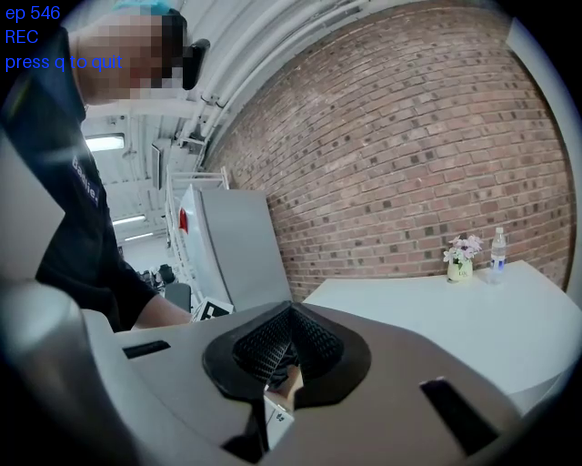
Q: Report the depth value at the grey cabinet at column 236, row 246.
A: Around 79.5 cm
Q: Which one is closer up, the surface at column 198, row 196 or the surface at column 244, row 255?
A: The surface at column 198, row 196
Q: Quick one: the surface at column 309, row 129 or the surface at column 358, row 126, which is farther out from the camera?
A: The surface at column 309, row 129
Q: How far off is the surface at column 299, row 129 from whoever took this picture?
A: Around 81.6 cm
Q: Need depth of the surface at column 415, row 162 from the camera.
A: Around 48.6 cm
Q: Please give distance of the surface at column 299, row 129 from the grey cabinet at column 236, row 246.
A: Around 87.7 cm
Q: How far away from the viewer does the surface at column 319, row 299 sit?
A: Around 70.4 cm
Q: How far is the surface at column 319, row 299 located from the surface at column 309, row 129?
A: Around 103.5 cm
